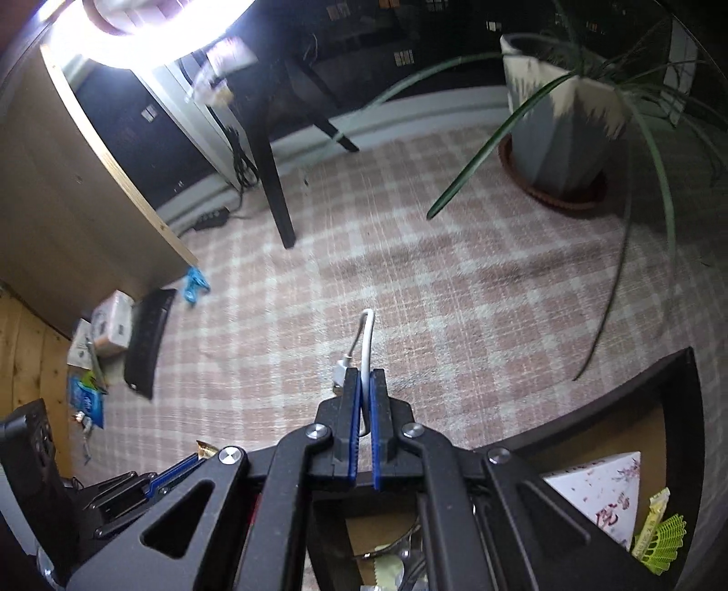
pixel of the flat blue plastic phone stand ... flat blue plastic phone stand not visible
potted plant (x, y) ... (564, 122)
